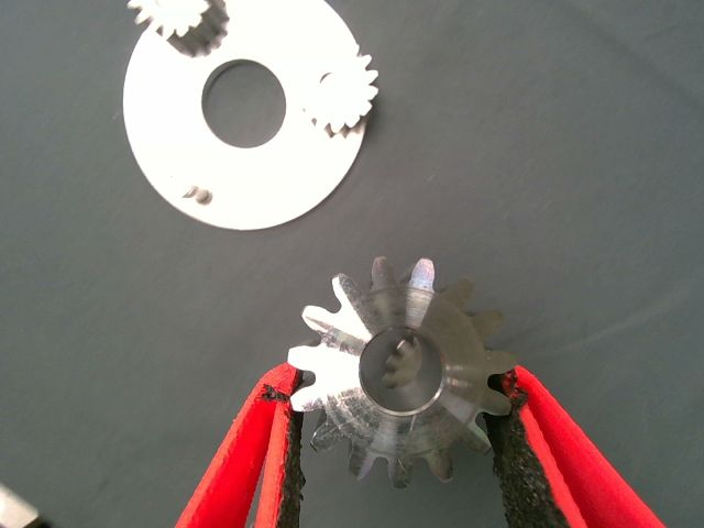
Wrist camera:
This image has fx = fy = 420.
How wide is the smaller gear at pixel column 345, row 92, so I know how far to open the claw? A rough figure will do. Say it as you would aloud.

four centimetres

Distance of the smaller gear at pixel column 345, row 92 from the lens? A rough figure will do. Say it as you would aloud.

twenty-one centimetres

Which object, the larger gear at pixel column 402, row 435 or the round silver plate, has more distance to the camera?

the round silver plate

